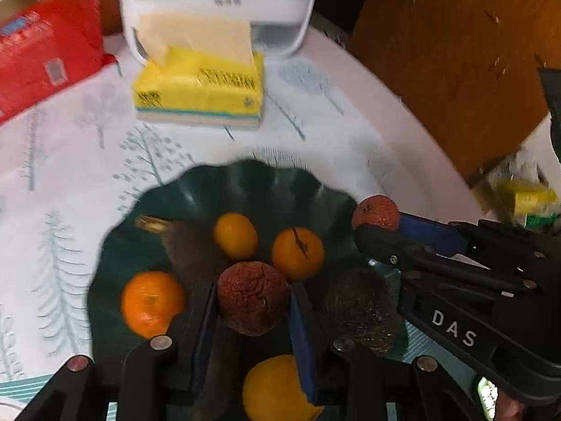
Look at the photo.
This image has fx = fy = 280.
Which way, leftward or rightward in the camera's view, must the yellow tissue pack at (x=199, y=90) be slid to knock into the brown avocado at (x=363, y=308)?
a. leftward
b. rightward
=> b.
Measuring each object's horizontal distance from the right edge of the image, which is closer, the brown avocado at (x=363, y=308) or the yellow tissue pack at (x=199, y=90)?
a. the yellow tissue pack
b. the brown avocado
=> b.
In a camera frame with z pointing forward, is the z-offset from the dark red wrinkled lychee at (x=253, y=305) to the brown avocado at (x=363, y=308) positive or negative?
a. positive
b. negative
=> a.
If a portrait-mode effect kept the foreground crisp and blurred the background, which of the brown avocado at (x=363, y=308) or the dark red wrinkled lychee at (x=253, y=305) would end up sharper?
a. the brown avocado
b. the dark red wrinkled lychee
=> b.
